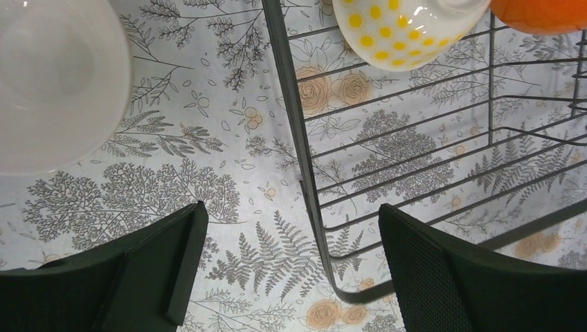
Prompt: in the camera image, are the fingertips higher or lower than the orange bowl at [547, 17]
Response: lower

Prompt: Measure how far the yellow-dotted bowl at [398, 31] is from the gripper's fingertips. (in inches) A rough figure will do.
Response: 5in

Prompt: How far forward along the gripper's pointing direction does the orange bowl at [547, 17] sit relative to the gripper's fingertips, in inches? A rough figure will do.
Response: 5in

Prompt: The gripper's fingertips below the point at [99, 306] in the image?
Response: no

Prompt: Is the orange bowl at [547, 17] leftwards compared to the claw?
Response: no

